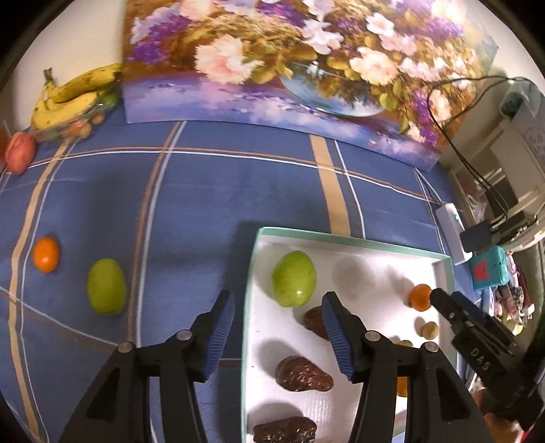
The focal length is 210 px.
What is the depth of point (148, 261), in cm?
17.1
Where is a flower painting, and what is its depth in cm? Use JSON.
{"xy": [290, 68], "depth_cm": 20.4}
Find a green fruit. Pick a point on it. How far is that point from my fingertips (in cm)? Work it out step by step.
Where the fingertips would meet: at (274, 294), depth: about 13.1 cm
Green fruit: at (294, 278), depth: about 16.3 cm
Ahead = object depth - fingertip depth = 16.3 - 13.1 = 3.2 cm
Right of the fingertips: about 1.5 cm
Down from the fingertips: about -0.4 cm
Total distance = sqrt(ahead^2 + right^2 + down^2) = sqrt(3.2^2 + 1.5^2 + (-0.4)^2) = 3.6 cm
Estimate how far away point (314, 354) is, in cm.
17.4
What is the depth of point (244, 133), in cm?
26.0
